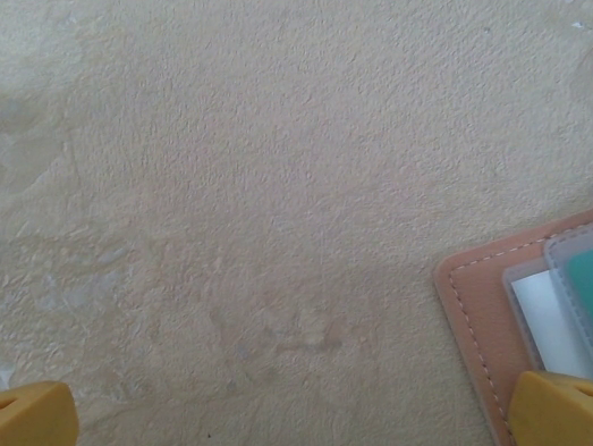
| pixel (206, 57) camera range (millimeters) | 113 |
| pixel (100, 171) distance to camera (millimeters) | 111 |
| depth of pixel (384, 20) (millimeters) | 111 |
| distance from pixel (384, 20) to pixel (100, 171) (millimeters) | 81 |
